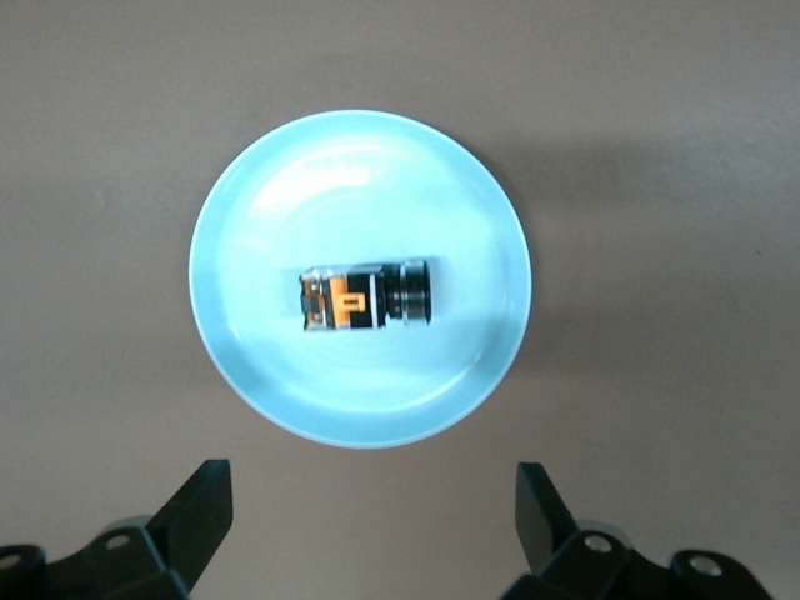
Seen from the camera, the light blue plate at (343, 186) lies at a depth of 26.2 centimeters.
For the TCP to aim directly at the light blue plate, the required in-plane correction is 2.3 centimeters to the left and 11.7 centimeters up.
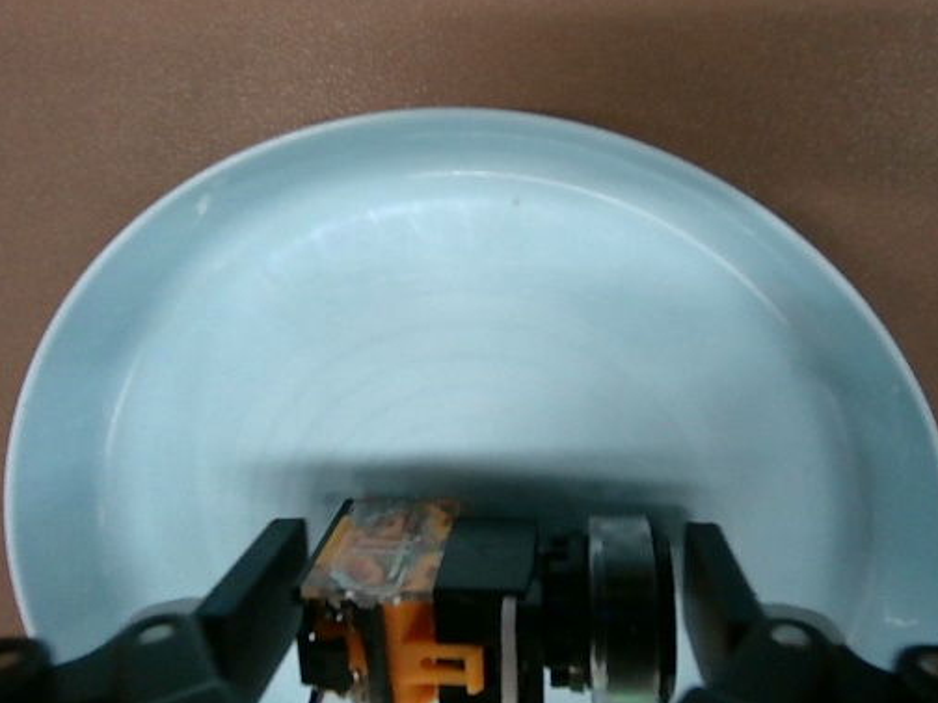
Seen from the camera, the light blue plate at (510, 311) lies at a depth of 14.1 centimeters.
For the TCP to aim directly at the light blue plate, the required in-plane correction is 0.5 centimeters to the right and 6.1 centimeters up.
